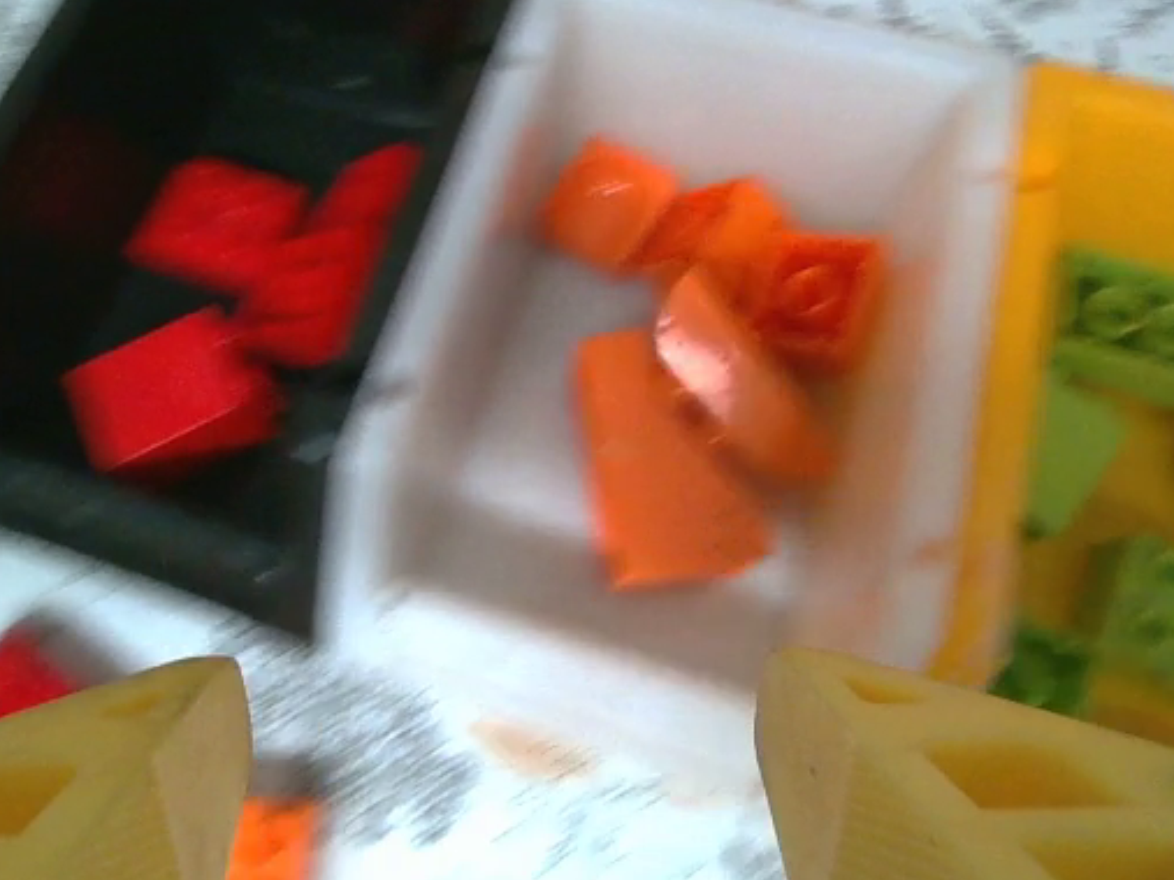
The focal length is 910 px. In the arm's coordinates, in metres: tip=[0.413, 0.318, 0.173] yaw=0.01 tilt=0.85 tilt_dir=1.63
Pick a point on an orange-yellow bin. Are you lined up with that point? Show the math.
Orange-yellow bin: pixel (1042, 256)
Where the gripper would land if lowered vertically: (529, 722)
Offset right in the image ≈ 0.114 m
Offset up in the image ≈ 0.089 m
Image right, in the arm's axes = (cos(yaw), sin(yaw)) = (cos(0.01), sin(0.01)) = (1.000, 0.010)
Image up, in the arm's axes = (-sin(yaw), cos(yaw)) = (-0.010, 1.000)
Move = offset right × image right + offset up × image up = 0.114 × (1.000, 0.010) + 0.089 × (-0.010, 1.000) = (0.113, 0.090) m
Target = tip + move = (0.413, 0.318) + (0.113, 0.090) = (0.526, 0.408) m
Distance to move = √(0.113² + 0.090²) = 0.144 m
Lined up (within 0.02 m)? 0.144 ≥ 0.02, so no
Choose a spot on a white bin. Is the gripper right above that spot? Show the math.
White bin: pixel (462, 491)
Where the gripper would land if lowered vertically: (529, 722)
Offset right in the image ≈ -0.017 m
Offset up in the image ≈ 0.062 m
Image right, in the arm's axes = (cos(yaw), sin(yaw)) = (cos(0.01), sin(0.01)) = (1.000, 0.010)
Image up, in the arm's axes = (-sin(yaw), cos(yaw)) = (-0.010, 1.000)
Move = offset right × image right + offset up × image up = -0.017 × (1.000, 0.010) + 0.062 × (-0.010, 1.000) = (-0.018, 0.062) m
Target = tip + move = (0.413, 0.318) + (-0.018, 0.062) = (0.395, 0.380) m
Distance to move = √((-0.018)² + 0.062²) = 0.065 m
Lined up (within 0.02 m)? 0.065 ≥ 0.02, so no
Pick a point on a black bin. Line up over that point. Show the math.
Black bin: pixel (22, 166)
Where the gripper would land if lowered vertically: (529, 722)
Offset right in the image ≈ -0.125 m
Offset up in the image ≈ 0.133 m
Image right, in the arm's axes = (cos(yaw), sin(yaw)) = (cos(0.01), sin(0.01)) = (1.000, 0.010)
Image up, in the arm's axes = (-sin(yaw), cos(yaw)) = (-0.010, 1.000)
Move = offset right × image right + offset up × image up = -0.125 × (1.000, 0.010) + 0.133 × (-0.010, 1.000) = (-0.126, 0.132) m
Target = tip + move = (0.413, 0.318) + (-0.126, 0.132) = (0.287, 0.450) m
Distance to move = √((-0.126)² + 0.132²) = 0.182 m
Lined up before the move (within 0.02 m)? 0.182 ≥ 0.02, so no
